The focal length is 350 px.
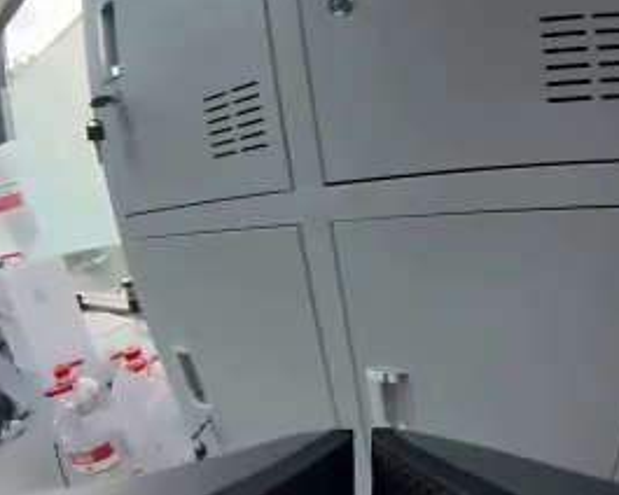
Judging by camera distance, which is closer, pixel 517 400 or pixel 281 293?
pixel 517 400

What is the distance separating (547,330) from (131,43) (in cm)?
50.6

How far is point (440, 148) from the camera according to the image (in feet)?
0.784

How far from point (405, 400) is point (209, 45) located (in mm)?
391

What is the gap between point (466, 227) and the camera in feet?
0.805

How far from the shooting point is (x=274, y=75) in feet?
0.943

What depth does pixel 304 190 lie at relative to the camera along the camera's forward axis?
0.997ft

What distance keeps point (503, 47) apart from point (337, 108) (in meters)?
0.131

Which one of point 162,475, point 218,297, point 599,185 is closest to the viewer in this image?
point 162,475

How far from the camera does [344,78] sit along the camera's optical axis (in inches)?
10.16

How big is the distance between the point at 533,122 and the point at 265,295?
0.287 metres

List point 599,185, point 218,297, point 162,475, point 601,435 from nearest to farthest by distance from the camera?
point 162,475
point 599,185
point 601,435
point 218,297

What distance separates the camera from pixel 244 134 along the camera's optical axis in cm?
31.8

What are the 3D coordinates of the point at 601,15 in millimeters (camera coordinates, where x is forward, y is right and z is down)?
(156, 182, -155)

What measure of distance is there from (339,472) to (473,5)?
10.82 inches

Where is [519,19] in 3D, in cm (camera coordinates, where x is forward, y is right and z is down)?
(18.5, 13.5, -15.5)

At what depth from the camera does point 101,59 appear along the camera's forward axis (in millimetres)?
388

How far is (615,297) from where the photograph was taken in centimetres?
20.0

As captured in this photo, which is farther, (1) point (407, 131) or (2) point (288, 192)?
(2) point (288, 192)

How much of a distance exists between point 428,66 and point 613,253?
191 mm

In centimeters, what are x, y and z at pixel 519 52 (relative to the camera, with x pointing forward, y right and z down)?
(19.2, 13.6, -13.3)

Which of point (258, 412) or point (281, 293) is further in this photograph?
point (258, 412)

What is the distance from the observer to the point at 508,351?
255 mm
